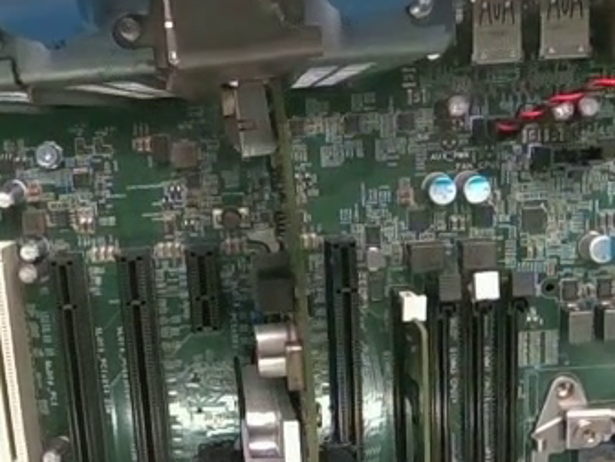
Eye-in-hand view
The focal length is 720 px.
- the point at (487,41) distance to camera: 195 mm.
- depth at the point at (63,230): 211 mm.
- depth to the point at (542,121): 211 mm.
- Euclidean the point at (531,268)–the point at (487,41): 69 mm.
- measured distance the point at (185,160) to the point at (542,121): 103 mm.
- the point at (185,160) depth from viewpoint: 209 mm.
